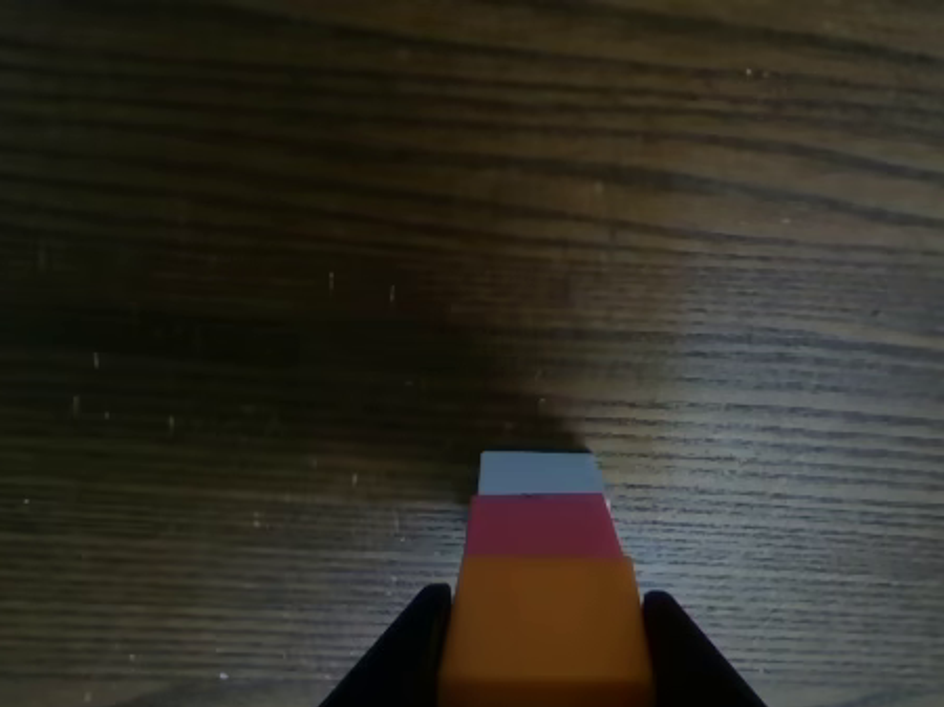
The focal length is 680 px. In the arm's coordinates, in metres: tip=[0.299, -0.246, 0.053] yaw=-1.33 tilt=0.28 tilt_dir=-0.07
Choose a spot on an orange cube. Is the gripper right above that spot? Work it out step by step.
Orange cube: pixel (535, 617)
Spot straight below the gripper: (540, 629)
Gap right in the picture ≈ -0.001 m
Gap up in the picture ≈ 0.007 m
Picture right, in the arm's axes = (cos(yaw), sin(yaw)) = (cos(-1.33), sin(-1.33)) = (0.238, -0.971)
Picture up, in the arm's axes = (-sin(yaw), cos(yaw)) = (0.971, 0.238)
Move = gap right · picture right + gap up · picture up = -0.001 · (0.238, -0.971) + 0.007 · (0.971, 0.238) = (0.007, 0.003) m
New position = tip + move = (0.299, -0.246) + (0.007, 0.003) = (0.306, -0.243) m
Length of the move = √(0.007² + 0.003²) = 0.008 m
Lined up (within 0.02 m)? 0.008 < 0.02, so yes
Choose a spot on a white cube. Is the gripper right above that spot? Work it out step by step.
White cube: pixel (535, 473)
Spot straight below the gripper: (540, 629)
Gap right in the picture ≈ 0.002 m
Gap up in the picture ≈ 0.006 m
Picture right, in the arm's axes = (cos(yaw), sin(yaw)) = (cos(-1.33), sin(-1.33)) = (0.238, -0.971)
Picture up, in the arm's axes = (-sin(yaw), cos(yaw)) = (0.971, 0.238)
Move = gap right · picture right + gap up · picture up = 0.002 · (0.238, -0.971) + 0.006 · (0.971, 0.238) = (0.006, -0.001) m
New position = tip + move = (0.299, -0.246) + (0.006, -0.001) = (0.305, -0.247) m
Length of the move = √(0.006² + (-0.001)²) = 0.006 m
Lined up (within 0.02 m)? 0.006 < 0.02, so yes
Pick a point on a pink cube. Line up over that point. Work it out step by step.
Pink cube: pixel (546, 527)
Spot straight below the gripper: (540, 629)
Gap right in the picture ≈ 0.002 m
Gap up in the picture ≈ 0.006 m
Picture right, in the arm's axes = (cos(yaw), sin(yaw)) = (cos(-1.33), sin(-1.33)) = (0.238, -0.971)
Picture up, in the arm's axes = (-sin(yaw), cos(yaw)) = (0.971, 0.238)
Move = gap right · picture right + gap up · picture up = 0.002 · (0.238, -0.971) + 0.006 · (0.971, 0.238) = (0.006, -0.001) m
New position = tip + move = (0.299, -0.246) + (0.006, -0.001) = (0.305, -0.247) m
Length of the move = √(0.006² + (-0.001)²) = 0.006 m
Lined up to begin with (within 0.02 m)? 0.006 < 0.02, so yes
